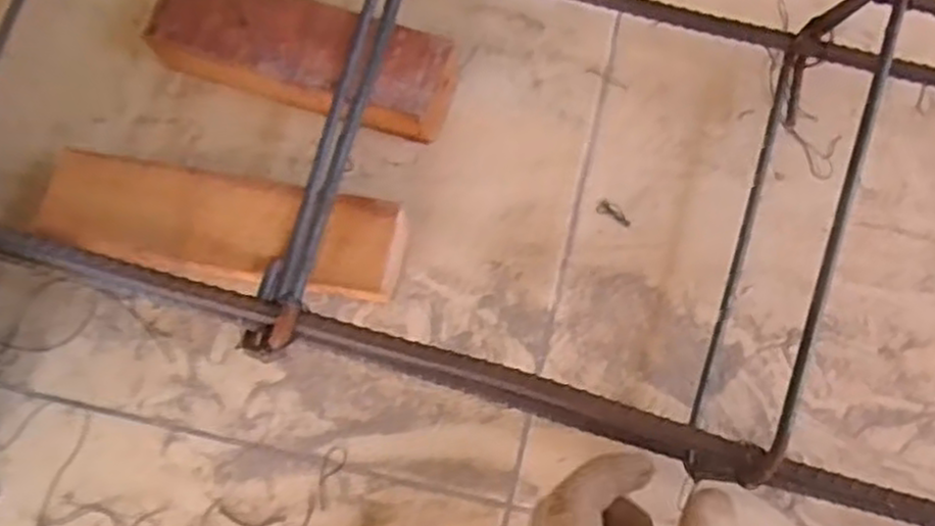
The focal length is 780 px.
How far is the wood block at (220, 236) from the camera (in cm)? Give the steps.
Edge pixels: (40, 200), (401, 259)
Real span ≈ 23.4 cm
Span in the image = √((401 − 40)² + (259 − 200)²) = 366 px
Distance = focal length × real span / span in the image = 780 × 23.4 / 366 = 49.9 cm
